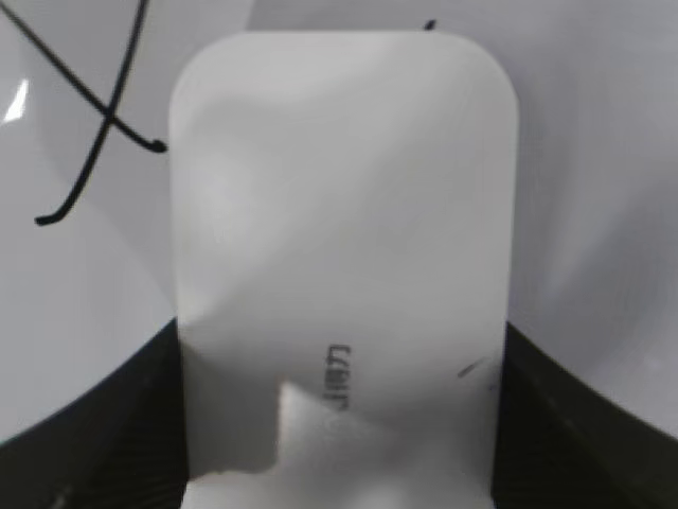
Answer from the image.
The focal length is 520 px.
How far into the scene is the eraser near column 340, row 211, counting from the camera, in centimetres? roughly 9.2 centimetres
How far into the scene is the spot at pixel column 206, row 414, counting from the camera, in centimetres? roughly 10.0 centimetres
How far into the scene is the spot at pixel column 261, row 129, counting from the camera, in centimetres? roughly 9.1 centimetres
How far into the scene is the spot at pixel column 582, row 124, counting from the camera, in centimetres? roughly 11.9 centimetres
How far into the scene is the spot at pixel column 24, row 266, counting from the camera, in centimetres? roughly 13.1 centimetres
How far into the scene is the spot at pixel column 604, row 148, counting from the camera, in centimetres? roughly 12.0 centimetres
